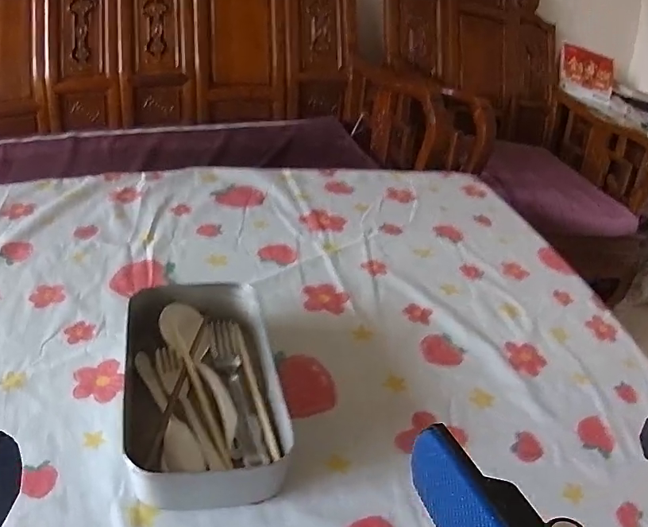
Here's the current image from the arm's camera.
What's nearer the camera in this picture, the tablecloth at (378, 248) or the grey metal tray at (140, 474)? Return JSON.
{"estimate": "grey metal tray"}

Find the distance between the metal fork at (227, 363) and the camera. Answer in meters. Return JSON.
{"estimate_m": 0.448}

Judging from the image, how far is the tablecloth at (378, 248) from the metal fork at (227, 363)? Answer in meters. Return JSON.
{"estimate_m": 0.300}

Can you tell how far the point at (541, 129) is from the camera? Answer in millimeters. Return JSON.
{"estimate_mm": 1655}

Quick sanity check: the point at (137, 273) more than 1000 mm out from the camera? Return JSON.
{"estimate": false}

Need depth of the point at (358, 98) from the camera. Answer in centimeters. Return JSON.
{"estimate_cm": 137.5}

